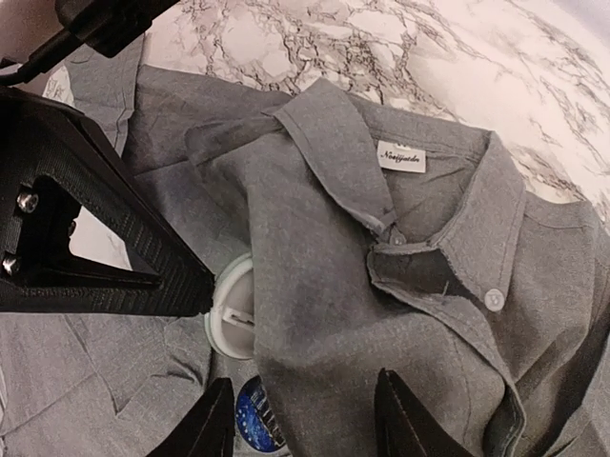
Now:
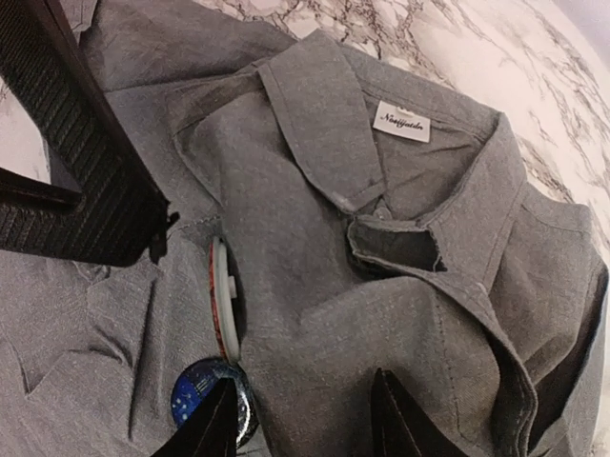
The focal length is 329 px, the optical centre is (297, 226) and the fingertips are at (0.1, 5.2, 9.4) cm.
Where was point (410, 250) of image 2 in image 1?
[425, 268]
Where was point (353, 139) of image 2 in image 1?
[366, 172]
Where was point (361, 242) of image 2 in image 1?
[380, 269]
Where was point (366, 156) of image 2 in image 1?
[379, 187]
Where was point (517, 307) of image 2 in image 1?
[525, 308]
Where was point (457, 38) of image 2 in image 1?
[451, 64]
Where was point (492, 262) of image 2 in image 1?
[504, 268]
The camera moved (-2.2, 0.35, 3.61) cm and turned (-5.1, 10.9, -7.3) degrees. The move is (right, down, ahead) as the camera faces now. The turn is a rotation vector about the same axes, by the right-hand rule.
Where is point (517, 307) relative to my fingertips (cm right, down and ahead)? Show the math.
In image 1: (525, 308)
Lens distortion: noticeable, but triangulation still works here
Without the rotation = (525, 308) rotated by (5.1, -10.9, 7.3) degrees = (430, 292)
Parallax in x = 430 − 517 = -87 px
Pixels from centre = 430 − 297 = 133 px
Depth = (focal length × move right − pixels from centre × move ahead) ÷ parallax = (329 × (-2.2) − 133 × 3.61) ÷ (-87) = (-723.8 − 480.13) ÷ (-87) = -1203.93 ÷ (-87) = 13.8 cm
Right of the camera ≈ 11.1 cm
Down from the camera ≈ 4.1 cm
From the fingertips = (right, down, depth) − fingertips = (11.1, 4.1, 13.8) − (0.1, 5.2, 9.4) = (11.0, -1.1, 4.4) cm
Would closing now pinch that exact spot? no
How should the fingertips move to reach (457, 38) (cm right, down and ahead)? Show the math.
In image 1: (451, 64)
Lens distortion: noticeable, but triangulation still works here
Without the rotation = (451, 64) rotated by (5.1, -10.9, 7.3) degrees = (405, 56)
Parallax in x = 405 − 457 = -52 px
Pixels from centre = 405 − 297 = 108 px
Depth = (focal length × move right − pixels from centre × move ahead) ÷ parallax = (329 × (-2.2) − 108 × 3.61) ÷ (-52) = (-723.8 − 389.88) ÷ (-52) = -1113.68 ÷ (-52) = 21.4 cm
Right of the camera ≈ 12.9 cm
Down from the camera ≈ -15.2 cm
From the fingertips = (right, down, depth) − fingertips = (12.9, -15.2, 21.4) − (0.1, 5.2, 9.4) = (12.8, -20.4, 12.0) cm
Would closing now pinch that exact spot? no
